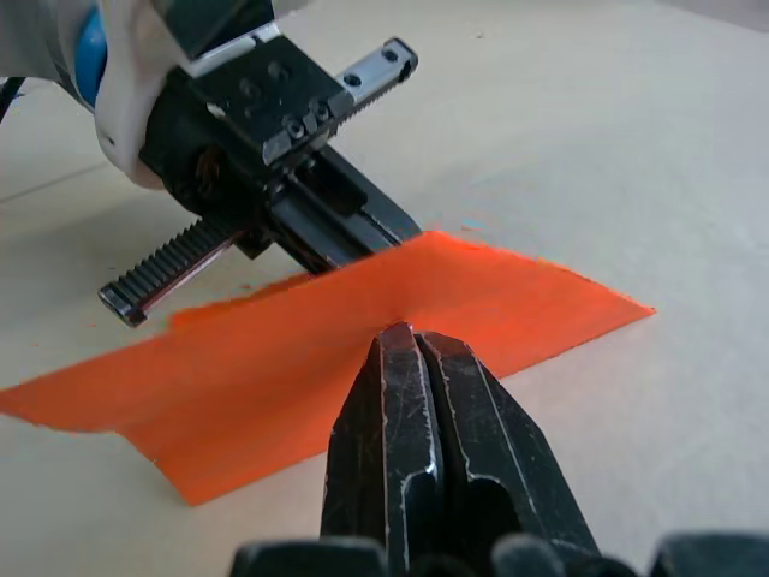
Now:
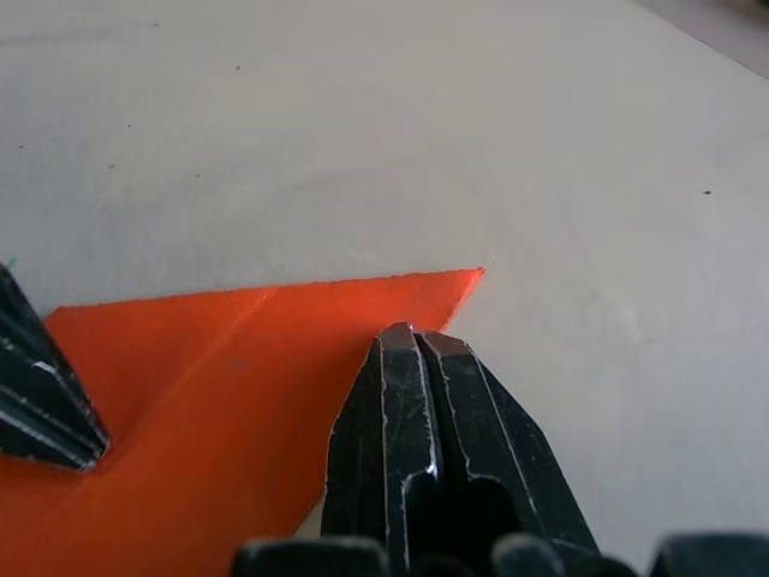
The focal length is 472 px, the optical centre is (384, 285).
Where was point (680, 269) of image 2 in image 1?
out of view
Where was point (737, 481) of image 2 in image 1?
out of view
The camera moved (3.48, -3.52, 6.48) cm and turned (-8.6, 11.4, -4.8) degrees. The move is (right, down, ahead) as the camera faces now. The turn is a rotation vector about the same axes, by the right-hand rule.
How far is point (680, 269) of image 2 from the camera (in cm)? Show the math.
Same point in image 1: out of view, so can't triangulate
Estimated depth ~ 11.6 cm
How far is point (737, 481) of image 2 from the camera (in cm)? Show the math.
Same point in image 1: out of view, so can't triangulate
Estimated depth ~ 8.9 cm
